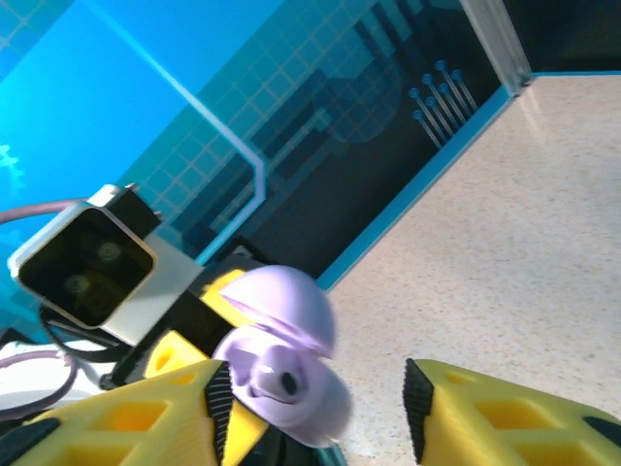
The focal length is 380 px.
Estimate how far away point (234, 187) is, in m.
0.687
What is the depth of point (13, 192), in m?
0.574
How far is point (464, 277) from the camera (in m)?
0.556
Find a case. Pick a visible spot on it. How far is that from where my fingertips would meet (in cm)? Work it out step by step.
Where the fingertips would meet: at (317, 378), depth ≈ 9.3 cm
Case: at (291, 388), depth ≈ 9.5 cm
Forward = object depth - fingertip depth = 9.5 - 9.3 = 0.2 cm
Right of the fingertips ≈ -0.6 cm
Down from the fingertips ≈ 0.4 cm
Distance = √(forward² + right² + down²) = √(0.2² + (-0.6)² + 0.4²) = 0.7 cm
